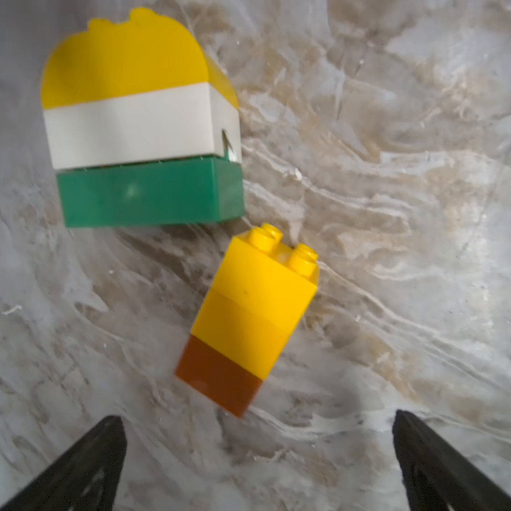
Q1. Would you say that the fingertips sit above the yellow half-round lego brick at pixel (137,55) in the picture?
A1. No.

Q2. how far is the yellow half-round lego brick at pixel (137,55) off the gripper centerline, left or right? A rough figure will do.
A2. Should be 41 mm to the left.

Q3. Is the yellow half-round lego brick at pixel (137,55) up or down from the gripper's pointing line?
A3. The gripper should go up.

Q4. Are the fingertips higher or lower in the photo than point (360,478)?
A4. The fingertips are higher in the photo.

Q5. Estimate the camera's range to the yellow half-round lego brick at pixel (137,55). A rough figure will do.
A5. Roughly 96 mm from the viewpoint.

